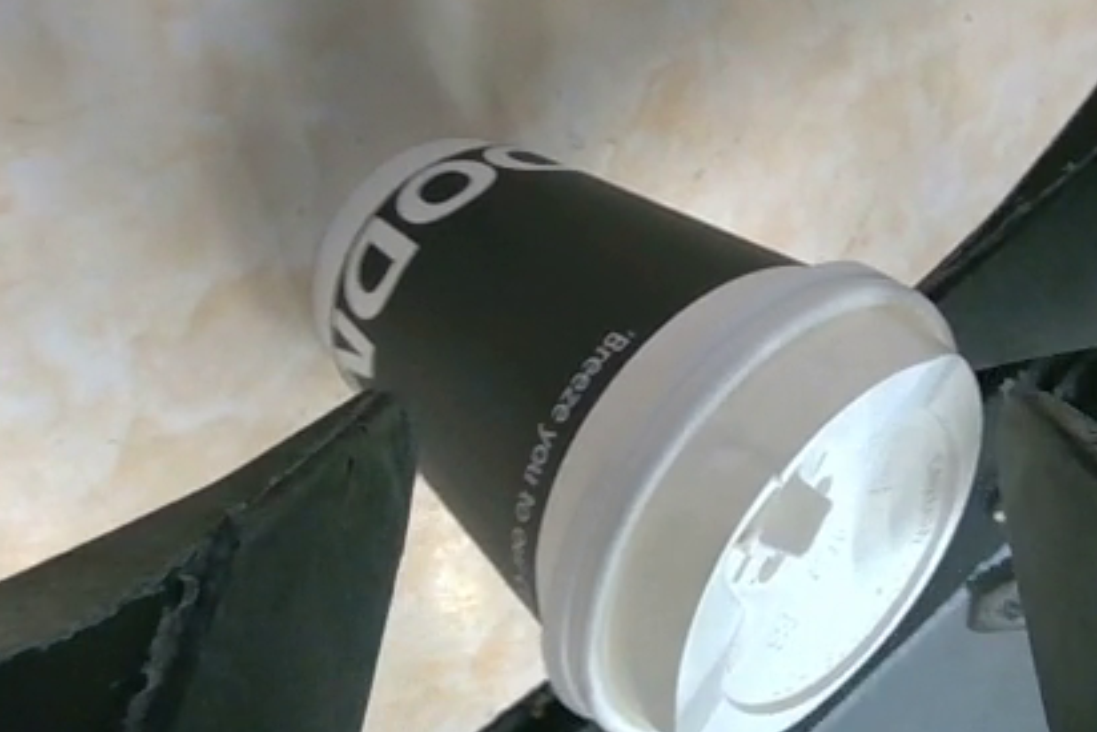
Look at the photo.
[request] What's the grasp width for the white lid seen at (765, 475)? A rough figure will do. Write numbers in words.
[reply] Eight centimetres
